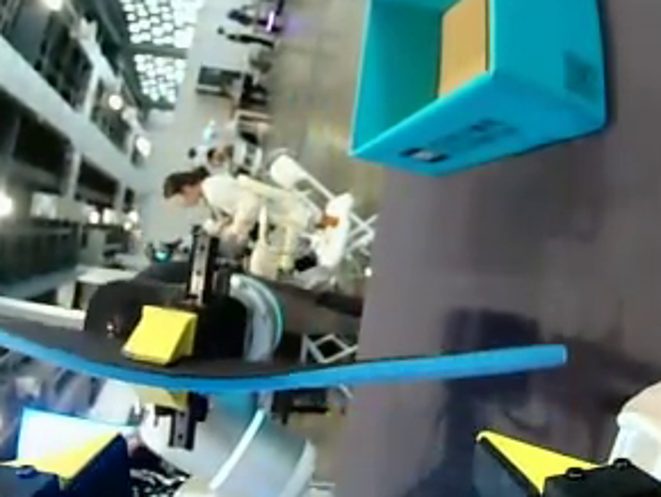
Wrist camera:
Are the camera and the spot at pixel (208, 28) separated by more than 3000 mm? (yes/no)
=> yes
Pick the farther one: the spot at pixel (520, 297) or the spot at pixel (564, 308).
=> the spot at pixel (520, 297)
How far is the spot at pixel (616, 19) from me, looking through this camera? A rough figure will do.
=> 377 mm
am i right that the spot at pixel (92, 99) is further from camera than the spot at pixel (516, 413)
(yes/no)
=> yes
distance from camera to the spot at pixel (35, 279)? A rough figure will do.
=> 6322 mm
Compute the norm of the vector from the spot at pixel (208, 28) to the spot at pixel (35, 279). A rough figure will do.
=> 4756 mm
